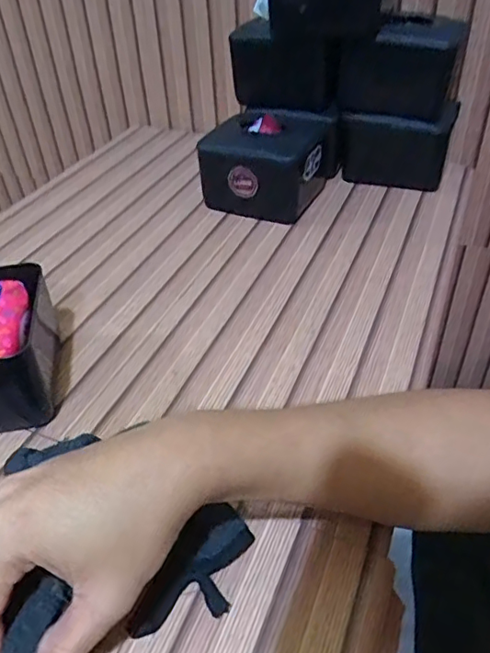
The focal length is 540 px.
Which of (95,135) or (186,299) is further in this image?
(95,135)

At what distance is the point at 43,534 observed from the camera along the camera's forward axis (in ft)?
0.79

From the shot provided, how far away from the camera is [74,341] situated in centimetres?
49.0

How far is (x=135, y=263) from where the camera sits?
594 mm

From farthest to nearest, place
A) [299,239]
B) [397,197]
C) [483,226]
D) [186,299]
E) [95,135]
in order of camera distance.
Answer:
[95,135] → [483,226] → [397,197] → [299,239] → [186,299]

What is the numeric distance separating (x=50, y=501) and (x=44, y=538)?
0.02 meters

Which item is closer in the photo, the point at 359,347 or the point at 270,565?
the point at 270,565

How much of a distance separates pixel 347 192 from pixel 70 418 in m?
0.46

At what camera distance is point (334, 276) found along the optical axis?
1.805ft

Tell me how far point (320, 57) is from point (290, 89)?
0.171 feet

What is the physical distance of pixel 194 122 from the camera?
868mm

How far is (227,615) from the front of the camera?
30.3 cm

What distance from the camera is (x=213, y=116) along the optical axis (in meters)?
0.85

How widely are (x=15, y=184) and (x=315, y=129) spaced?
0.75 metres

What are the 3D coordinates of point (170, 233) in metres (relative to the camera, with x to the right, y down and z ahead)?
(-0.088, -0.109, 0.638)

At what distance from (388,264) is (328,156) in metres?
0.20

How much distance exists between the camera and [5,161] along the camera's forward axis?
110.1 cm

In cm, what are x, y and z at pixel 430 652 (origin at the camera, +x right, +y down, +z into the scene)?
(14.3, 25.2, 42.0)

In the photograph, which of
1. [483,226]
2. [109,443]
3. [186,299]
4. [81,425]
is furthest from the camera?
[483,226]

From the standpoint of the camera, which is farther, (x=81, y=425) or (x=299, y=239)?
(x=299, y=239)

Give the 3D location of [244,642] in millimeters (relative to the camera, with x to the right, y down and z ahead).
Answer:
(-1, 171, 293)

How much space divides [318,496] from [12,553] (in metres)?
0.16

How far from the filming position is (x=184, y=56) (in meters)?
0.82
